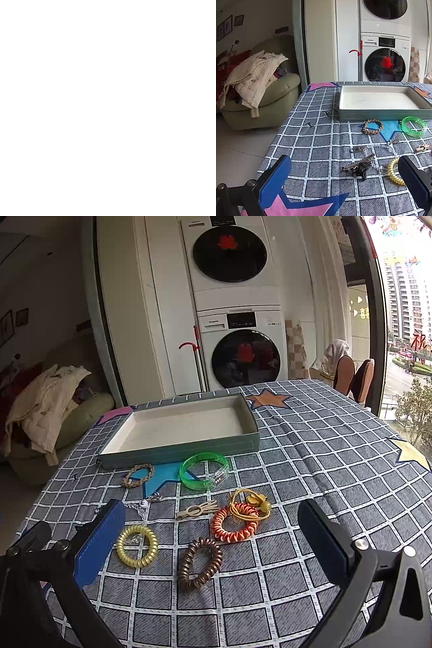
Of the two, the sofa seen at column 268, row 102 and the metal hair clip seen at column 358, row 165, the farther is the sofa.
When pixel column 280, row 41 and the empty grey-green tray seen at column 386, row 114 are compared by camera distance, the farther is pixel column 280, row 41.
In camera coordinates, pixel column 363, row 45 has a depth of 125 centimeters.
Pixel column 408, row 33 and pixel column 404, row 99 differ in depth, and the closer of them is pixel column 404, row 99.
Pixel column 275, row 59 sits 114 centimeters from the camera.
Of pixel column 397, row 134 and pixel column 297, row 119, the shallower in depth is pixel column 397, row 134.
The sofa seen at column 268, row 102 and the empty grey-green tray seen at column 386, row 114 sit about 98 centimeters from each other.
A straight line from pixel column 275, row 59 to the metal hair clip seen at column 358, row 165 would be 123 centimeters long.
